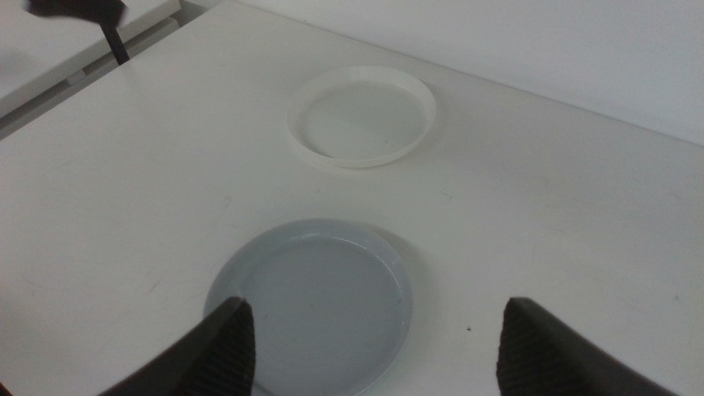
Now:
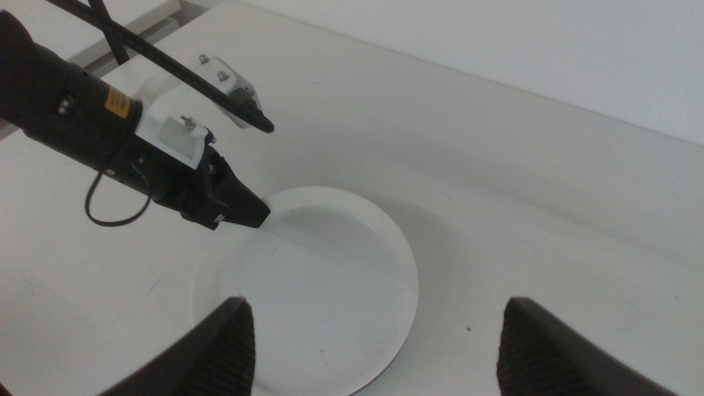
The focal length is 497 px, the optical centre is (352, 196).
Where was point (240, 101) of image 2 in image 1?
moved
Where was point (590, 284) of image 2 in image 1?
[589, 285]
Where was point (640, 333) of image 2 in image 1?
[639, 334]
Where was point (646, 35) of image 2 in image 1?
[645, 37]
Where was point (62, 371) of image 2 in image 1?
[64, 370]
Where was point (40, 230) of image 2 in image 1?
[41, 230]
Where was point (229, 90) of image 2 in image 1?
moved
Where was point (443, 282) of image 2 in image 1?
[444, 282]
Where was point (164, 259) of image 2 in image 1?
[165, 259]
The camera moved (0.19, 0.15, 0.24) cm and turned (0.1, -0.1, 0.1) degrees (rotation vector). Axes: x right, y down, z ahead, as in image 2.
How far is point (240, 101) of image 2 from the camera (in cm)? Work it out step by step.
Match in image 1: it moved, so can't triangulate
Depth ~ 37.9 cm
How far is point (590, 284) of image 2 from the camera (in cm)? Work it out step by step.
Match in image 1: (589, 285)
Lens distortion: small
With the camera's turn undone = (589, 285) rotated by (-0.1, 0.1, -0.1) degrees = (590, 286)
Disparity in y = 286 - 284 = 2 px, too small to triangulate
Depth ~ 44.8 cm
